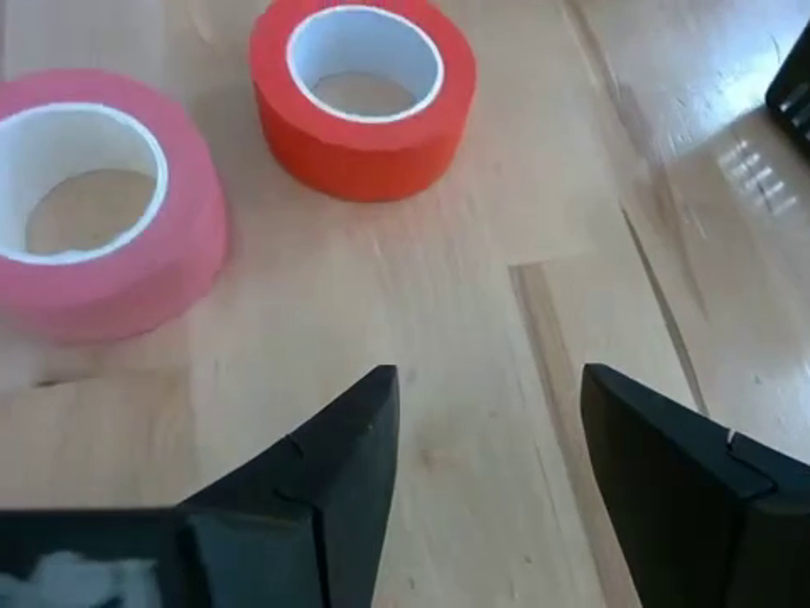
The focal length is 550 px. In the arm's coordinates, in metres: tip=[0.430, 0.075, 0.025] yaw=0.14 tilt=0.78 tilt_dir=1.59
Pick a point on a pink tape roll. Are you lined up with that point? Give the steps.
Pink tape roll: pixel (75, 201)
Going straight down, the gripper lands at: (474, 431)
Gap right in the image ≈ -0.107 m
Gap up in the image ≈ 0.056 m
Image right, in the arm's axes = (cos(yaw), sin(yaw)) = (cos(0.14), sin(0.14)) = (0.990, 0.140)
Image up, in the arm's axes = (-sin(yaw), cos(yaw)) = (-0.140, 0.990)
Move = gap right · image right + gap up · image up = -0.107 · (0.990, 0.140) + 0.056 · (-0.140, 0.990) = (-0.114, 0.040) m
Goal = tip + move = (0.430, 0.075) + (-0.114, 0.040) = (0.316, 0.115) m
Length of the move = √((-0.114)² + 0.040²) = 0.121 m
Lined up (within 0.02 m)? 0.121 ≥ 0.02, so no
